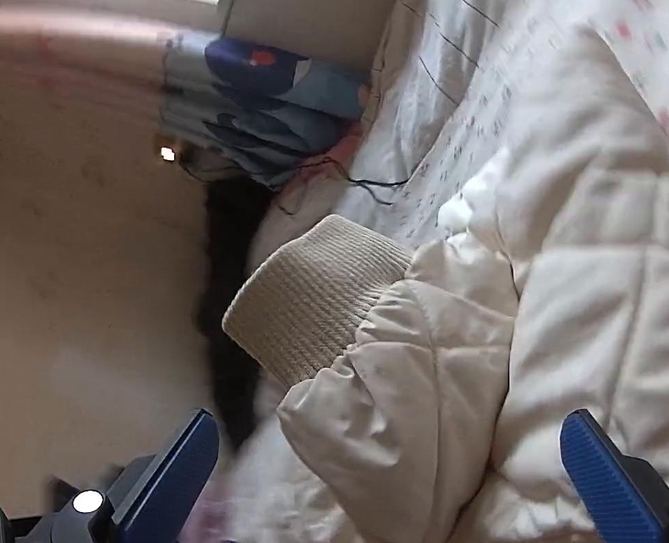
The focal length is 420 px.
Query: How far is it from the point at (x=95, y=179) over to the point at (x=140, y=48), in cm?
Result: 63.9cm
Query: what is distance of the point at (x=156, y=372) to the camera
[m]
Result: 1.076m
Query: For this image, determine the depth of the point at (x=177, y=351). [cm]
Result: 113.2cm
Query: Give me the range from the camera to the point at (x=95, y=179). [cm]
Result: 128.7cm
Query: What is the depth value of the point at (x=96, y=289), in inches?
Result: 45.7in
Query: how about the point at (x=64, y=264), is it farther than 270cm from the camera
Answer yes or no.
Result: no
